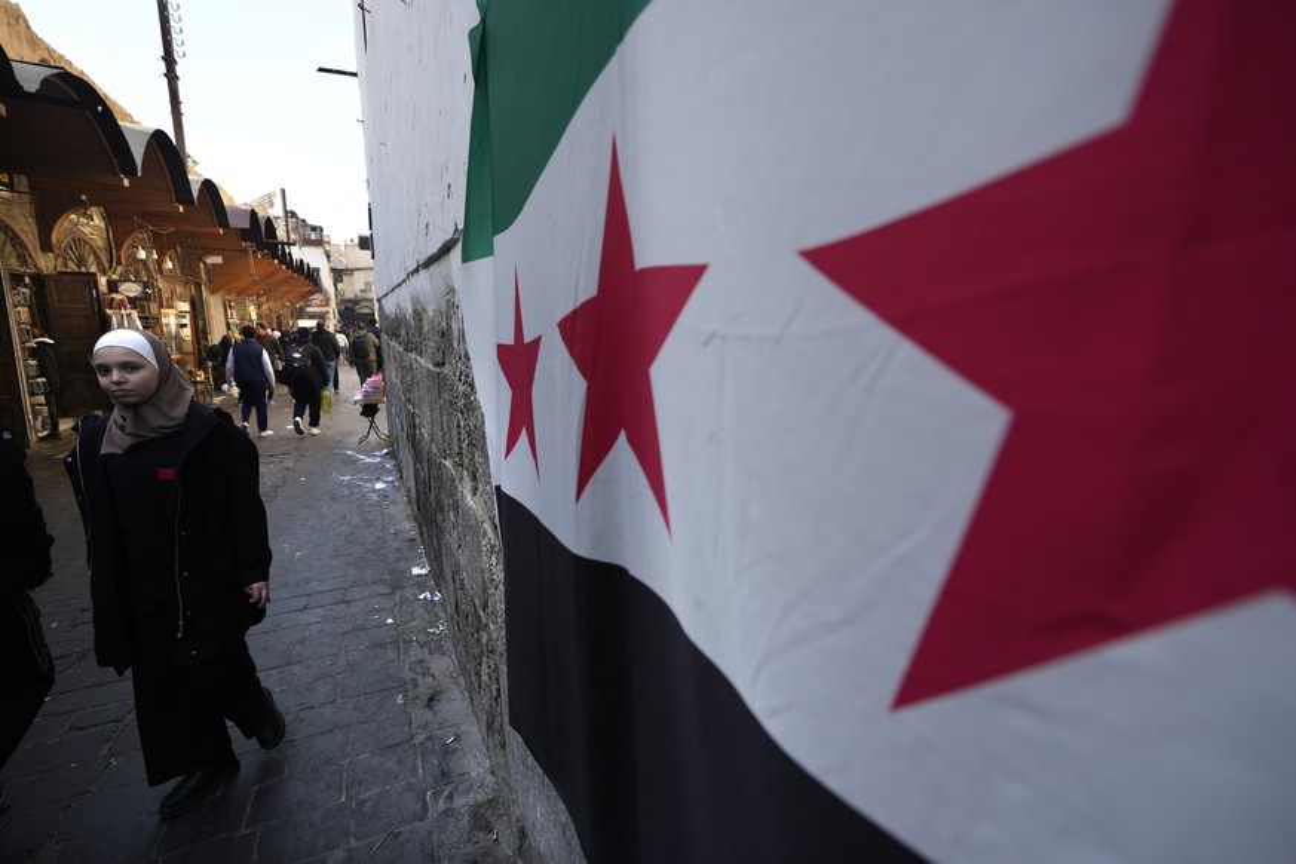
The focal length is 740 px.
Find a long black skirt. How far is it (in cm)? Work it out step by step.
Pixel: (189, 699)
Opposite edges: (153, 610), (214, 765)
Apparent span = √((214 − 153)² + (765 − 610)²) = 167 px
True span ≈ 50.0 cm
Depth = focal length × true span / apparent span = 740 × 50.0 / 167 = 221.6 cm
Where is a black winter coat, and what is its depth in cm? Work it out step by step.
Pixel: (189, 539)
Opposite edges: (171, 661), (195, 403)
Apparent span = √((195 − 171)² + (661 − 403)²) = 259 px
True span ≈ 74.0 cm
Depth = focal length × true span / apparent span = 740 × 74.0 / 259 = 211.4 cm
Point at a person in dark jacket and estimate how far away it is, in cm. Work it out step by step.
Pixel: (172, 566)
Opposite edges: (137, 330), (208, 789)
Apparent span = √((208 − 137)² + (789 − 330)²) = 464 px
True span ≈ 131.9 cm
Depth = focal length × true span / apparent span = 740 × 131.9 / 464 = 210.4 cm
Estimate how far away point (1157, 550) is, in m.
0.629
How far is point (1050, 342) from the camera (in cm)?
66.2
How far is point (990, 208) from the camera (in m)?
0.679
